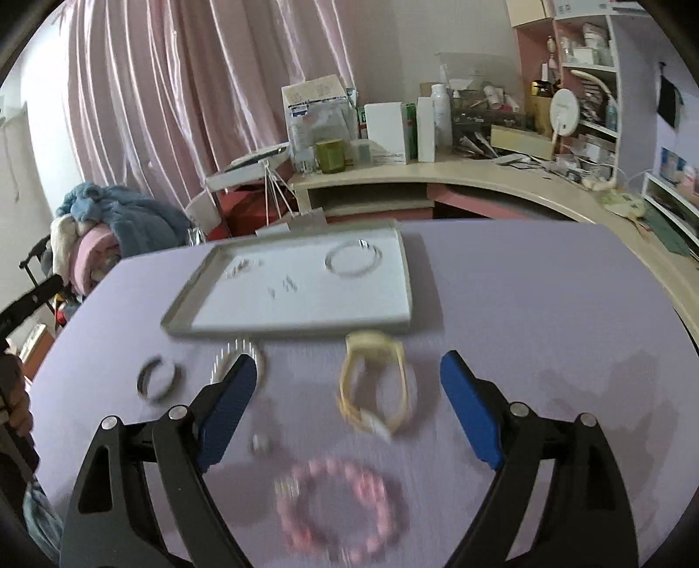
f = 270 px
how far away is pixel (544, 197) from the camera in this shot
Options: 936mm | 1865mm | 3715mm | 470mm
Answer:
470mm
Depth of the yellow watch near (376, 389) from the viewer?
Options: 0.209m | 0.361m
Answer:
0.209m
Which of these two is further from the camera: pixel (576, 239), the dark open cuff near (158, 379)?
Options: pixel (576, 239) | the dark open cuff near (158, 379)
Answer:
pixel (576, 239)
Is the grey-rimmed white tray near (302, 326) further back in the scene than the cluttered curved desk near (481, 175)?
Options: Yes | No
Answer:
No
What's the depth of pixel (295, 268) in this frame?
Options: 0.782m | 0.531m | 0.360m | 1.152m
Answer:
0.360m
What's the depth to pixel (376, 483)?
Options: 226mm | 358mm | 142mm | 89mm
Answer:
142mm
